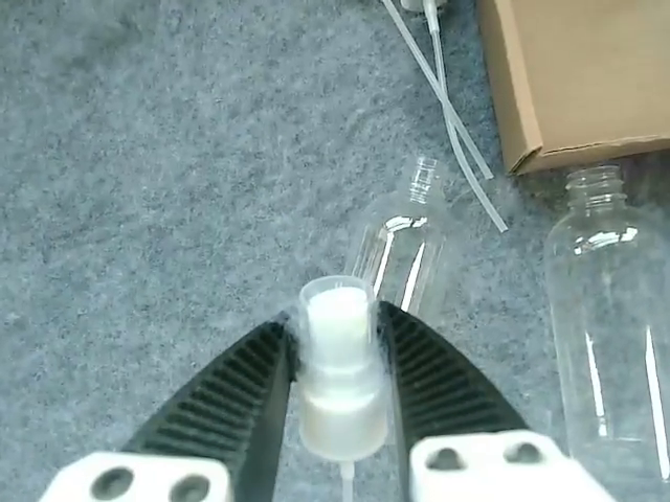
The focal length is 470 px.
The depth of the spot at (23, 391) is 0.240 m.
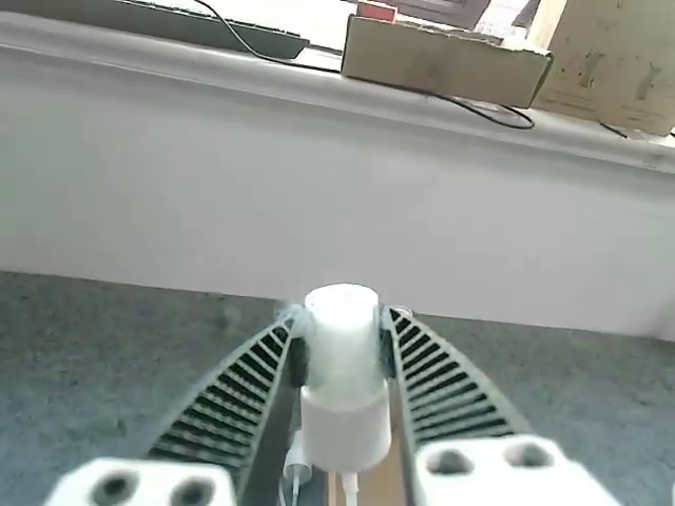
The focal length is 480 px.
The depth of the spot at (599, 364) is 0.590 m.
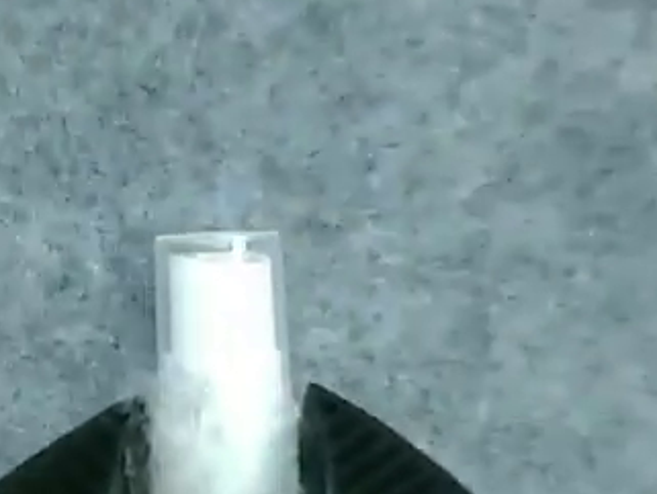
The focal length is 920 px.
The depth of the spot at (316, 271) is 0.130 m.
